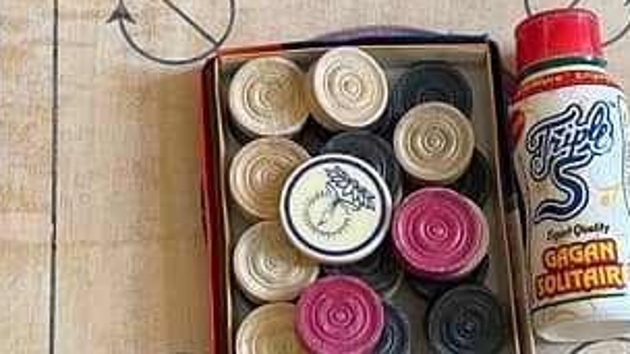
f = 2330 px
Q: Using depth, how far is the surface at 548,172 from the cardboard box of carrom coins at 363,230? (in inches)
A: 2.8 inches
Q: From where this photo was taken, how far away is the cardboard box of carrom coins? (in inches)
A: 33.7 inches
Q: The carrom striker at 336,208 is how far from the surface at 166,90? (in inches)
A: 3.9 inches
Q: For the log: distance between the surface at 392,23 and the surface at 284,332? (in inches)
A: 5.5 inches
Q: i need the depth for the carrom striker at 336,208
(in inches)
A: 33.7 inches
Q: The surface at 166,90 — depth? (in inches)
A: 36.0 inches
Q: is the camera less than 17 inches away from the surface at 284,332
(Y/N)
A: N
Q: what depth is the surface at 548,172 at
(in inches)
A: 33.8 inches
